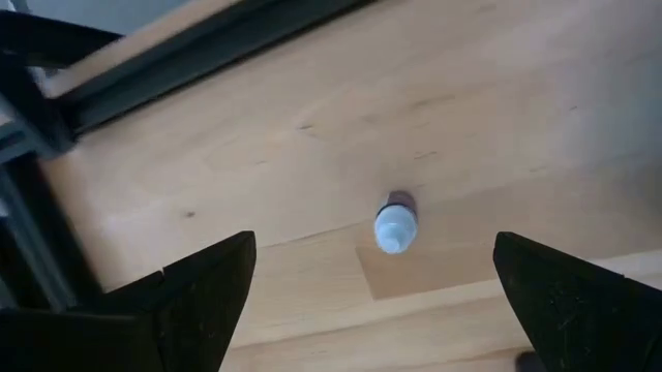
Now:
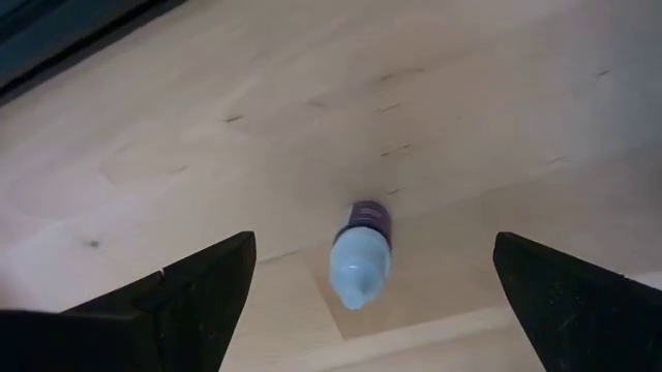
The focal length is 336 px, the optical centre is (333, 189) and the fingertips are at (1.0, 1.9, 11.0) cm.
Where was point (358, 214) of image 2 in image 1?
[394, 198]
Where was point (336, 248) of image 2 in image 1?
[378, 218]
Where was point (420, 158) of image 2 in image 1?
[442, 162]
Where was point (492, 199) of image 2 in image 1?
[496, 195]
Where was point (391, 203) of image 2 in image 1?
[419, 193]
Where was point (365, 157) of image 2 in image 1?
[401, 159]
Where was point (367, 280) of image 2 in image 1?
[402, 236]
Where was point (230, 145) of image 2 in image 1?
[301, 146]
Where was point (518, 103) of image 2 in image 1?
[517, 126]
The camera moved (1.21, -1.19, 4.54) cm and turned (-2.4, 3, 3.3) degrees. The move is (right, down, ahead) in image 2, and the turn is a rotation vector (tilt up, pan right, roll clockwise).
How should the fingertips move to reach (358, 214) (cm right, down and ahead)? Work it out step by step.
Match in image 1: (394, 198)
Lens distortion: small
Corrected for the turn = (394, 198) rotated by (2.4, -3, -3.3) degrees = (376, 181)
Disparity in y = 181 - 214 = -33 px
Pixels from centre = 181 - 189 = -8 px
Depth = (focal length × move down - pixels from centre × move ahead) / disparity = (336 × (-1.19) - (-8) × 4.54) / (-33) = (-399.84 - (-36.32)) / (-33) = -363.52 / (-33) = 11.0 cm
Right of the camera = (x - centre x) × depth / focal length = (358 - 333) × 11.0 / 336 = 0.8 cm
Down from the camera = (y - centre y) × depth / focal length = (214 - 189) × 11.0 / 336 = 0.8 cm
From the fingertips = (right, down, depth) - fingertips = (0.8, 0.8, 11.0) - (1.0, 1.9, 11.0) = (-0.2, -1.1, 0.0) cm
Between the fingers? maybe
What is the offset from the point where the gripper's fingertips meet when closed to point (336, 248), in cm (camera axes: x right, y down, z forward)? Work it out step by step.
Match in image 1: (378, 218)
Lens distortion: small
Corrected for the turn = (378, 218) rotated by (2.4, -3, -3.3) degrees = (361, 202)
Disparity in y = 202 - 248 = -46 px
Pixels from centre = 202 - 189 = 13 px
Depth = (focal length × move down - pixels from centre × move ahead) / disparity = (336 × (-1.19) - 13 × 4.54) / (-46) = (-399.84 - 59.02) / (-46) = -458.86 / (-46) = 10.0 cm
Right of the camera = (x - centre x) × depth / focal length = (336 - 333) × 10.0 / 336 = 0.1 cm
Down from the camera = (y - centre y) × depth / focal length = (248 - 189) × 10.0 / 336 = 1.8 cm
From the fingertips = (right, down, depth) - fingertips = (0.1, 1.8, 10.0) - (1.0, 1.9, 11.0) = (-0.9, -0.1, -1.0) cm
Between the fingers? yes
